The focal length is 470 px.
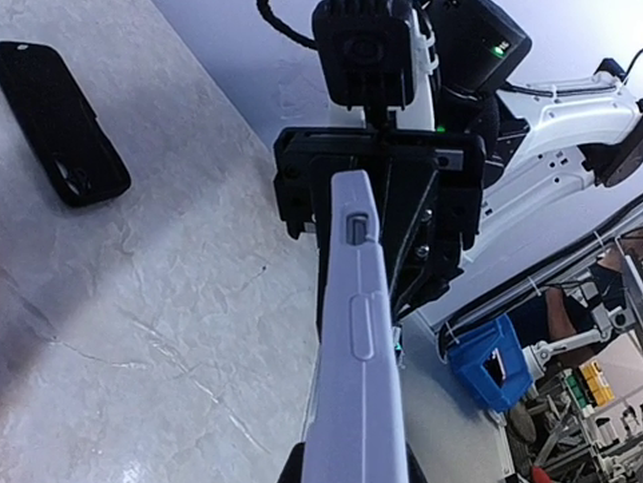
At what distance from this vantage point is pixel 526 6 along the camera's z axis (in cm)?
60.9

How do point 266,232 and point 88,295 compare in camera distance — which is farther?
point 266,232

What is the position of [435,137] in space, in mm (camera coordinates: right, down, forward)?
(53, -48, 212)

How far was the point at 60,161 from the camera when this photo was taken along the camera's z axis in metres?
0.299

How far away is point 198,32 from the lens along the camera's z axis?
0.676 m

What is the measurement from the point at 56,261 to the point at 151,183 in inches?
5.70

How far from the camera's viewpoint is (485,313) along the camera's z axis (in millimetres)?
828

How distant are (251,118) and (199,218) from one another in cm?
34.9

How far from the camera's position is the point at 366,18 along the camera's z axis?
0.482 feet

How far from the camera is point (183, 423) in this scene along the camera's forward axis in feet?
0.920

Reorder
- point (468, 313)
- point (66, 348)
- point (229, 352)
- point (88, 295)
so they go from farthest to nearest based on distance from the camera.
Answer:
point (468, 313)
point (229, 352)
point (88, 295)
point (66, 348)

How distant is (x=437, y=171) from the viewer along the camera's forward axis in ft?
0.655

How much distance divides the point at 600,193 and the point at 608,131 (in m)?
0.407

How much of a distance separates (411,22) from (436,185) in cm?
7.5

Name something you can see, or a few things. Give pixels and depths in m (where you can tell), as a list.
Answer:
- case (356, 412)
- phone (58, 126): 0.309 m

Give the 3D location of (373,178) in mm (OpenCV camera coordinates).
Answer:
(23, -27, 205)

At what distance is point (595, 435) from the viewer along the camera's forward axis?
10.703 feet

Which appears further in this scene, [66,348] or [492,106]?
[492,106]
